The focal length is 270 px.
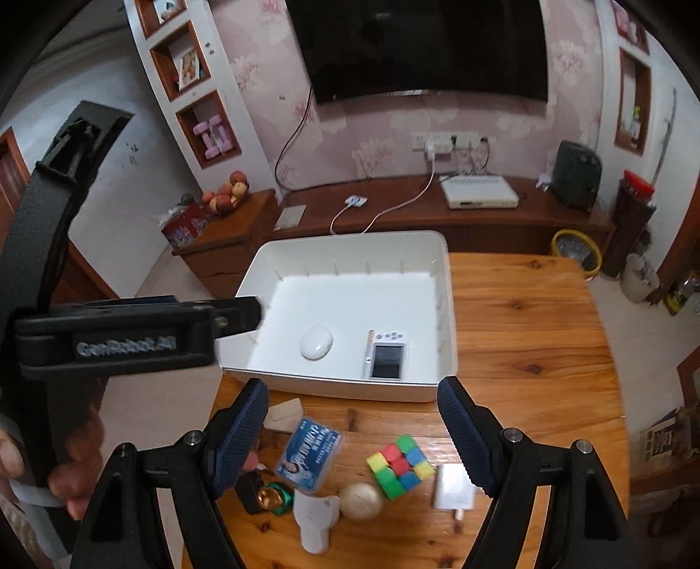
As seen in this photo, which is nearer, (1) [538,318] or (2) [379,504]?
(2) [379,504]

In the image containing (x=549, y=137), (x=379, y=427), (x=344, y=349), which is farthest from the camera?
(x=549, y=137)

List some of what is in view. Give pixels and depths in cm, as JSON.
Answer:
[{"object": "cube", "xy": [400, 465], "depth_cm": 23.1}, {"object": "bin", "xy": [341, 388], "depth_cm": 28.8}]

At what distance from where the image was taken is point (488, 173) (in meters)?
1.105

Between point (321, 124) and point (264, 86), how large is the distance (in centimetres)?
33.9

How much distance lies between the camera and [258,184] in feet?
3.948

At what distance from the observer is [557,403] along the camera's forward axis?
0.265 metres

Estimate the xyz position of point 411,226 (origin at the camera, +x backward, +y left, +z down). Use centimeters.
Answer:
(-100.5, -22.4, -32.2)

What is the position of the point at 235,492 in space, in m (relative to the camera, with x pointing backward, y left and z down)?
(-0.276, 0.160, 0.247)

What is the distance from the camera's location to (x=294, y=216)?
116.7 cm

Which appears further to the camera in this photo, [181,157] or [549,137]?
[181,157]

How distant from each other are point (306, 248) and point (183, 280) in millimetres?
1711

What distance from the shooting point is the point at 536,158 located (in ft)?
3.157

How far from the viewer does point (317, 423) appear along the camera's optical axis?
0.965 feet

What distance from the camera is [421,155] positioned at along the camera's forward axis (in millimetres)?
1102

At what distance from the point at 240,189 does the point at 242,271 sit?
38.6 centimetres

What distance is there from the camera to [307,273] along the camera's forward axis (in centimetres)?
47.7

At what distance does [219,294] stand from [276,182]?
0.665 meters
